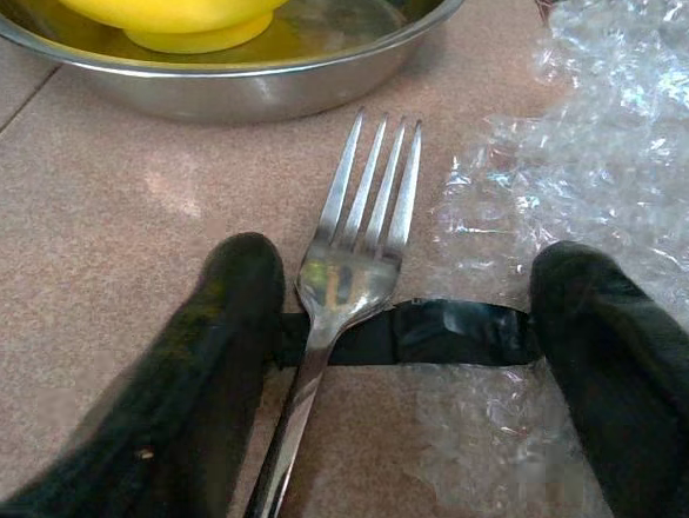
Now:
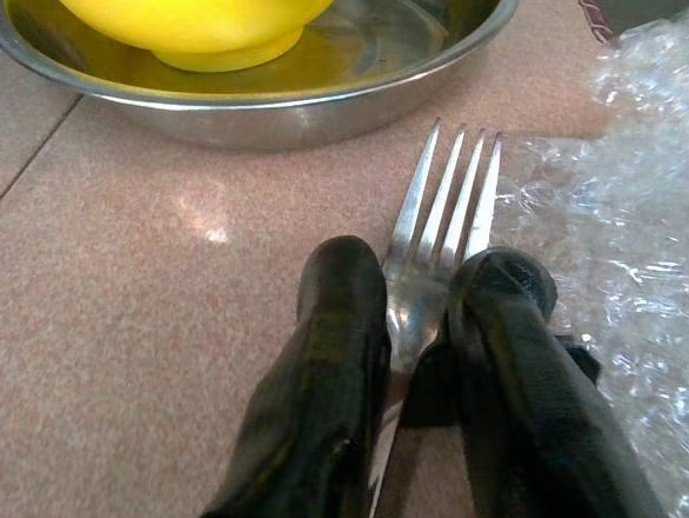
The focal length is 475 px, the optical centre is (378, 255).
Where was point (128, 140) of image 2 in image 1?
[99, 113]
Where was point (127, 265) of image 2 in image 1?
[94, 223]
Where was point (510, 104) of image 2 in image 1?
[464, 88]
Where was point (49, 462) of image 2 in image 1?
[13, 394]
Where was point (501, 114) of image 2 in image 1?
[455, 98]
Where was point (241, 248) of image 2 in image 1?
[203, 211]
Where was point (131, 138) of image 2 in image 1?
[101, 111]
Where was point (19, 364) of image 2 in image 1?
out of view
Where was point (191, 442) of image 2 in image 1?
hidden
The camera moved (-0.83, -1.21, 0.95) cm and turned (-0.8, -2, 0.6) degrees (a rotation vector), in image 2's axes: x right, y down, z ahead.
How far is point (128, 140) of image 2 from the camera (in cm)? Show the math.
Match in image 1: (99, 113)
Lens distortion: small
Without the rotation = (99, 113) rotated by (0.8, 2, -0.6) degrees = (118, 111)
Parallax in y = 111 - 140 = -29 px
Pixels from centre = 111 - 255 = -144 px
Depth = (focal length * move down - pixels from centre * move ahead) / parallax = (475 * (-1.21) - (-144) * 0.95) / (-29) = (-574.75 - (-136.8)) / (-29) = -437.95 / (-29) = 15.1 cm
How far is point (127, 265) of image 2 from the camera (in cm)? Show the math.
Match in image 1: (94, 223)
Lens distortion: small
Without the rotation = (94, 223) rotated by (0.8, 2, -0.6) degrees = (115, 220)
Parallax in y = 220 - 265 = -45 px
Pixels from centre = 220 - 255 = -35 px
Depth = (focal length * move down - pixels from centre * move ahead) / parallax = (475 * (-1.21) - (-35) * 0.95) / (-45) = (-574.75 - (-33.25)) / (-45) = -541.5 / (-45) = 12.0 cm
